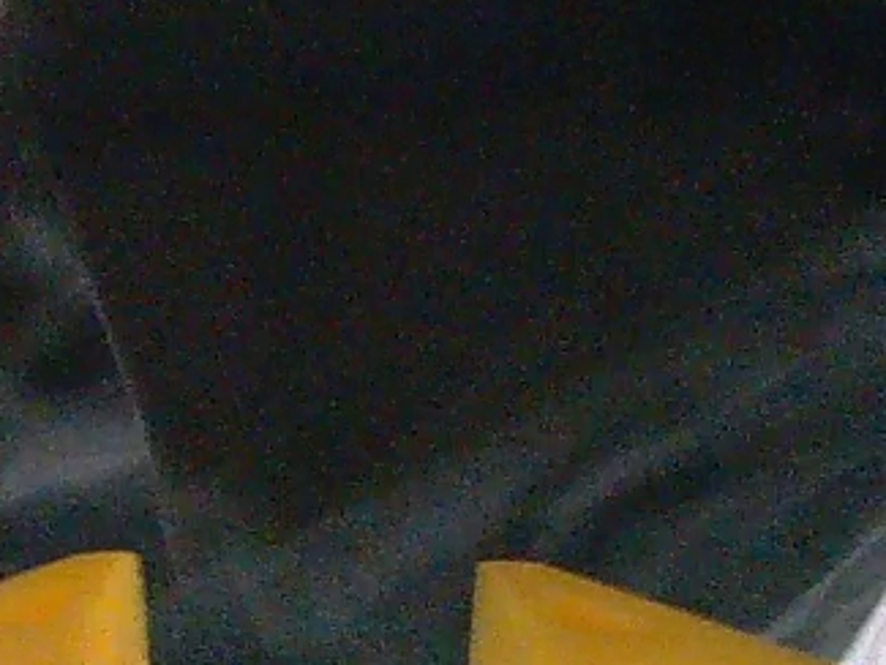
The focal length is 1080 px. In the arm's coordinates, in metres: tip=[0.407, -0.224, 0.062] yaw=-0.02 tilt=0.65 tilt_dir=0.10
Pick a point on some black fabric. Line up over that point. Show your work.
Black fabric: at (565, 115)
Going straight down, the gripper lands at: (65, 385)
Offset right in the image ≈ 0.083 m
Offset up in the image ≈ 0.020 m
Image right, in the arm's axes = (cos(yaw), sin(yaw)) = (cos(-0.02), sin(-0.02)) = (1.000, -0.020)
Image up, in the arm's axes = (-sin(yaw), cos(yaw)) = (0.020, 1.000)
Move = offset right · image right + offset up · image up = 0.083 · (1.000, -0.020) + 0.020 · (0.020, 1.000) = (0.083, 0.018) m
Target = tip + move = (0.407, -0.224) + (0.083, 0.018) = (0.490, -0.206) m
Distance to move = √(0.083² + 0.018²) = 0.085 m
Already lined up (within 0.02 m)? 0.085 ≥ 0.02, so no
